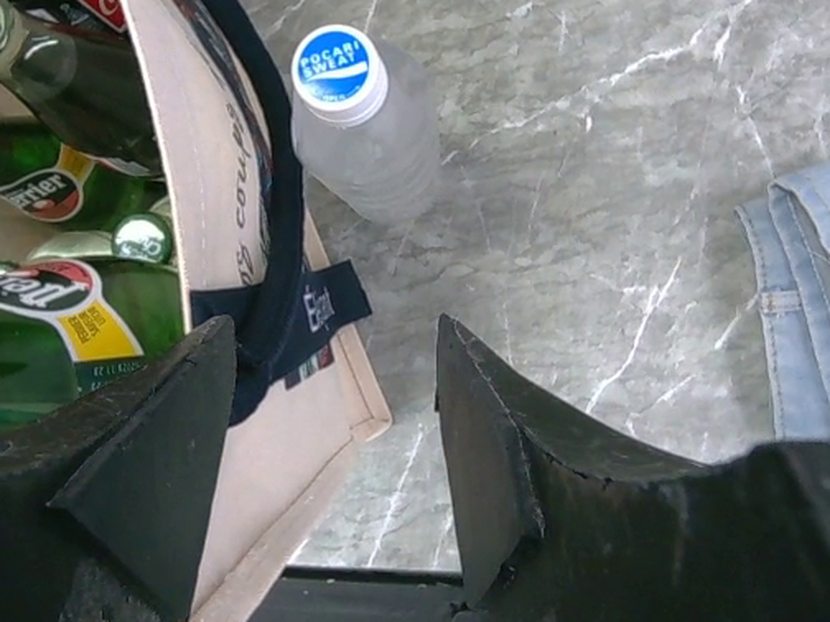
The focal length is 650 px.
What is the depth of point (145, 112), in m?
0.28
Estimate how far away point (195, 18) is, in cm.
24.3
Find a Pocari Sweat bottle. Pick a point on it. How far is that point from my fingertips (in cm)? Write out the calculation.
Where the fingertips would meet: at (331, 335), depth ≈ 14.9 cm
Pocari Sweat bottle: at (366, 114), depth ≈ 22.5 cm
Ahead = object depth − fingertip depth = 22.5 − 14.9 = 7.6 cm
Right of the fingertips ≈ 0.9 cm
Down from the fingertips ≈ -6.7 cm
Total distance = √(ahead² + right² + down²) = √(7.6² + 0.9² + (-6.7)²) = 10.2 cm
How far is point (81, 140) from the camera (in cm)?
27.9
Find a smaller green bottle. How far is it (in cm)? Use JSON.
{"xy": [58, 185], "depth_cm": 32.3}
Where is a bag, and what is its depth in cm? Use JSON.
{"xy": [252, 257], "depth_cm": 22.1}
